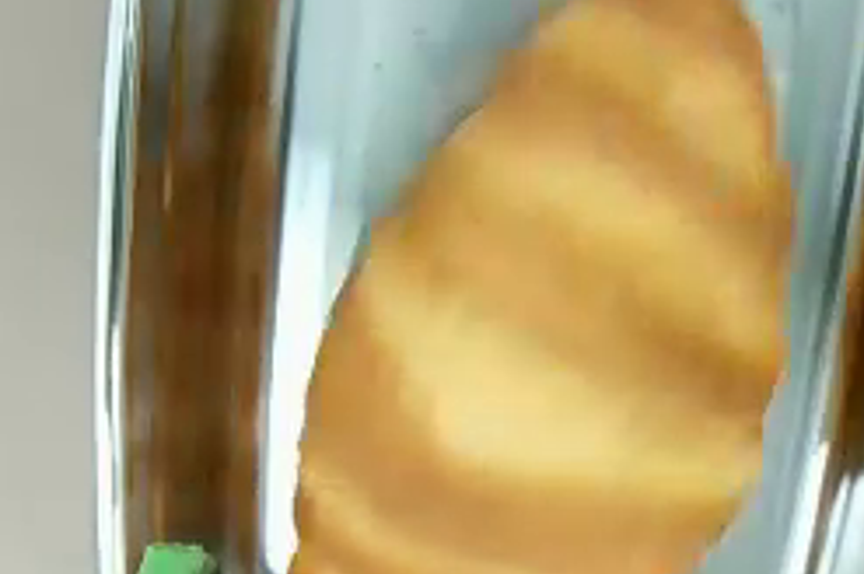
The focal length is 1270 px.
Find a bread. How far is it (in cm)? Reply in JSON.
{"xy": [550, 344], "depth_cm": 16.9}
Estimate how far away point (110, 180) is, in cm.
15.7
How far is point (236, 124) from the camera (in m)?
0.197
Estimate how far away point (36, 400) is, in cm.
21.8
